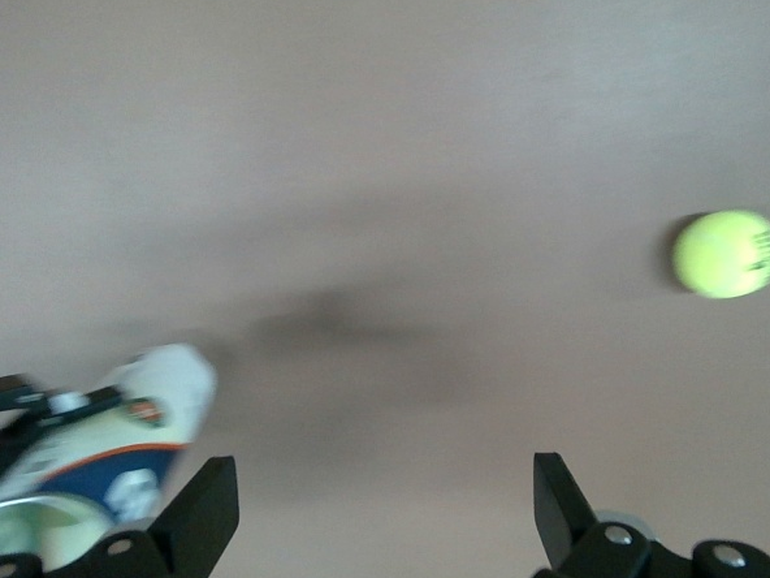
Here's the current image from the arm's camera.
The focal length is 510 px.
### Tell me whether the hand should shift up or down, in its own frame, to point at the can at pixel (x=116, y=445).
In the gripper's frame, the vertical direction toward the can at pixel (x=116, y=445) is down.

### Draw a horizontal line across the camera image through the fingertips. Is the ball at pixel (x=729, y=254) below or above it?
The ball at pixel (x=729, y=254) appears above the fingertips in the camera image.

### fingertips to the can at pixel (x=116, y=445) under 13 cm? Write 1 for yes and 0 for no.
0

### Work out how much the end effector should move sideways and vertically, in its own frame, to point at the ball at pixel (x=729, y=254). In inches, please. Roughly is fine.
Go 10 in to the right and 2 in up.

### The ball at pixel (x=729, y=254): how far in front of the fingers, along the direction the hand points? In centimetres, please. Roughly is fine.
Roughly 22 cm ahead of the tips.

